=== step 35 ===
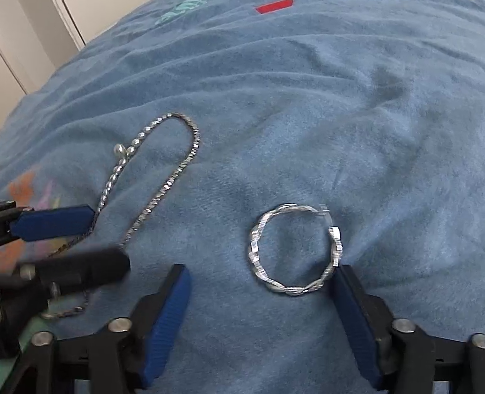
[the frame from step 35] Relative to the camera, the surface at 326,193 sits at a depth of 12 centimetres.
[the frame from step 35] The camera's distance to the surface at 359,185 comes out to 12 centimetres.
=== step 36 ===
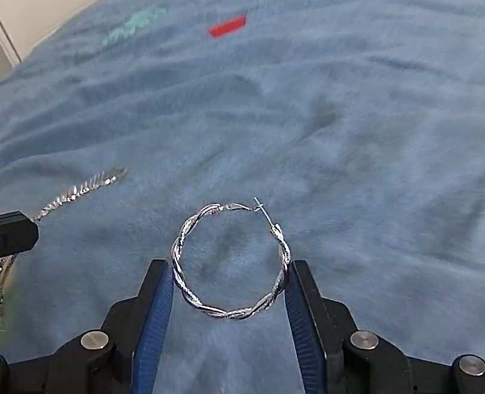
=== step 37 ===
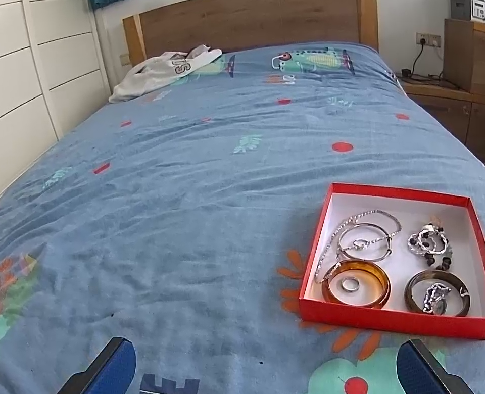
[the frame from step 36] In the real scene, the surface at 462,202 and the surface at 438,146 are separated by 4 centimetres, point to point.
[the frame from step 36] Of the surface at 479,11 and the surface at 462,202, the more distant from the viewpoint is the surface at 479,11.
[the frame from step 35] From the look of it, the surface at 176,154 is 16 centimetres from the camera.
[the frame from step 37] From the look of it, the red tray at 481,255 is 27 centimetres from the camera.
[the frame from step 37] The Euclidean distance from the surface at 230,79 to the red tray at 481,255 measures 127 centimetres.
